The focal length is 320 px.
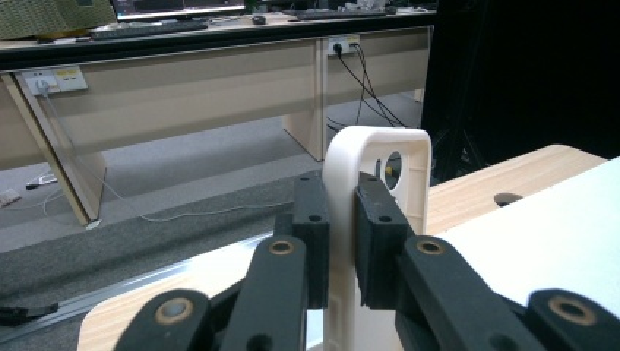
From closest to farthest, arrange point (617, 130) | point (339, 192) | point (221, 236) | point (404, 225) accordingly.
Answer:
point (404, 225), point (339, 192), point (617, 130), point (221, 236)

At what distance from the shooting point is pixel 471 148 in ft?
4.68

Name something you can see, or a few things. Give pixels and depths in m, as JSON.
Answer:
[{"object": "case", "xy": [372, 164], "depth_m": 0.142}]

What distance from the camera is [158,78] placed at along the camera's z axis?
135.2 cm

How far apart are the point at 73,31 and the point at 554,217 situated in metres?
1.60

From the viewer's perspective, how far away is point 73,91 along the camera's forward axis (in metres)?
1.24

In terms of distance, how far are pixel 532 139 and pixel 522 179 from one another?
872 mm

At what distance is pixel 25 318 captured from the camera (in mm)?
1047

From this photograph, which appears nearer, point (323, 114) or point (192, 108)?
point (192, 108)

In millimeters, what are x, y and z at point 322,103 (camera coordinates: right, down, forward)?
(70, -396, 1721)

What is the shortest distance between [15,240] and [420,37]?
223.2cm

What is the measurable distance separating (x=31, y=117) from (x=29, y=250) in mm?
603

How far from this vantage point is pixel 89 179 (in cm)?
158.1

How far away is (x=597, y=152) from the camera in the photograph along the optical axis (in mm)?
1011

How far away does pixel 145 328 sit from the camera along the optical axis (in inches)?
2.01

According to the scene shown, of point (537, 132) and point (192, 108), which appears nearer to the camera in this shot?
point (537, 132)

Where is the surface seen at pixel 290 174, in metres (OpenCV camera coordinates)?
(-0.110, -0.008, 1.827)

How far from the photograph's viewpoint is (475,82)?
1.33m
